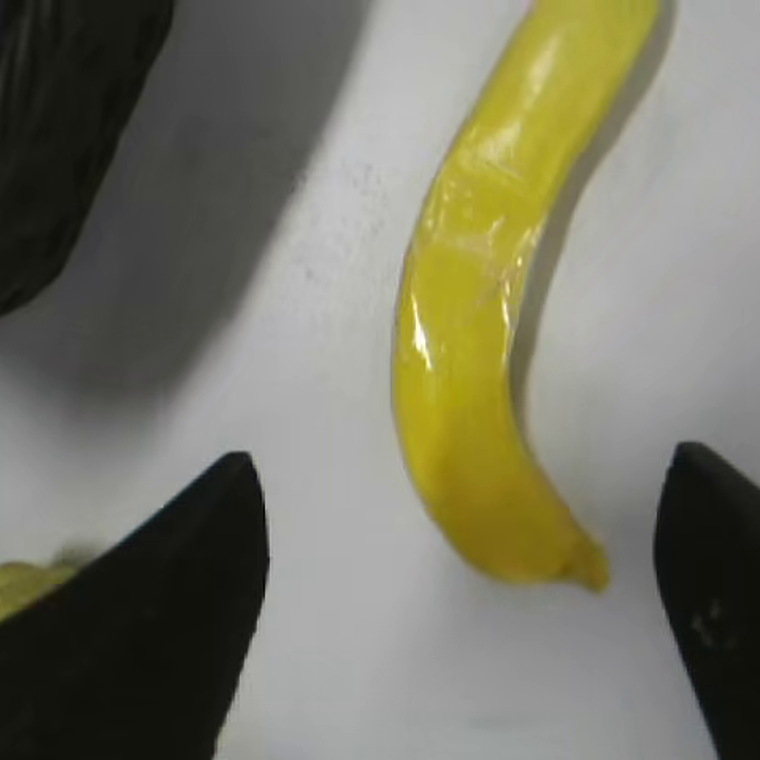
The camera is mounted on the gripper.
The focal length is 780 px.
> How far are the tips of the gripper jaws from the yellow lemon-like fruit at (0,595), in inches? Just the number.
6.3
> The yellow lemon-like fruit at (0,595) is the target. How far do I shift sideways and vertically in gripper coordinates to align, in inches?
4.9 left, 2.9 down
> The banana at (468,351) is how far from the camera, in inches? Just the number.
7.8
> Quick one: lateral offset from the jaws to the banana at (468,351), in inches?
0.1 right
